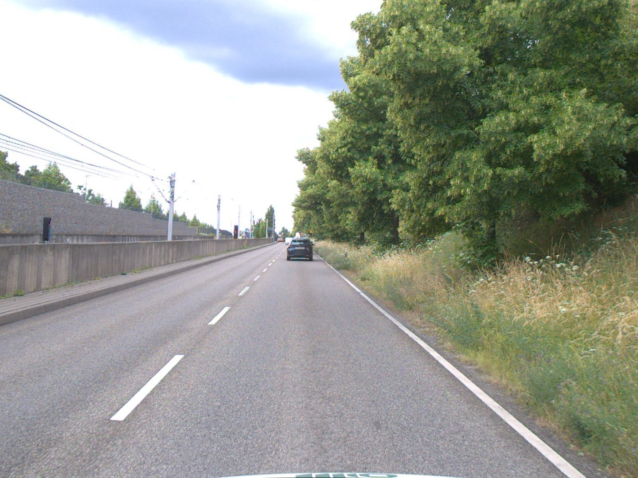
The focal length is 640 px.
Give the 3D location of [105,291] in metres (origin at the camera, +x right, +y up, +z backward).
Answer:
(-5.48, -1.28, -16.51)

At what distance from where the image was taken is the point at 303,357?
27.2 feet

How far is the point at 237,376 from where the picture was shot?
7.21 metres

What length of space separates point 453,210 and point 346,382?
6.88 metres

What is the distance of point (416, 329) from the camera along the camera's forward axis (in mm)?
11162

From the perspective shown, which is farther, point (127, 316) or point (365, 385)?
point (127, 316)

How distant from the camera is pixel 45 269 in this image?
1506 cm

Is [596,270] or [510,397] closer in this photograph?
[510,397]

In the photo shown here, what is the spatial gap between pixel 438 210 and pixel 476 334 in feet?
22.5

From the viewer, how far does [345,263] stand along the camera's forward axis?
102ft

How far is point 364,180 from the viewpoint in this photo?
2653 centimetres

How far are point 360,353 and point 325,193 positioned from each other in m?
34.8

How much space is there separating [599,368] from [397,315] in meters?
7.68

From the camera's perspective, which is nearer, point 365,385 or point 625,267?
point 365,385

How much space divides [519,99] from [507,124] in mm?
861

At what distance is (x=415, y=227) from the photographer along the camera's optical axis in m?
17.1

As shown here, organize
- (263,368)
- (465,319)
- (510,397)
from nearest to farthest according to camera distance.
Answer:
(510,397) < (263,368) < (465,319)

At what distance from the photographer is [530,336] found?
690cm

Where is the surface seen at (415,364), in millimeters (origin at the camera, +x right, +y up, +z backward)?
(1204, -1490, -8019)

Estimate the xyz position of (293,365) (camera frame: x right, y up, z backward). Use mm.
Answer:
(-313, -1467, -7819)

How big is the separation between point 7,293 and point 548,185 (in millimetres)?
10913

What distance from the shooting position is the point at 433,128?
13.0 m

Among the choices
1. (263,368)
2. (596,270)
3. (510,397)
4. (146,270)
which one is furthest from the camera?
(146,270)
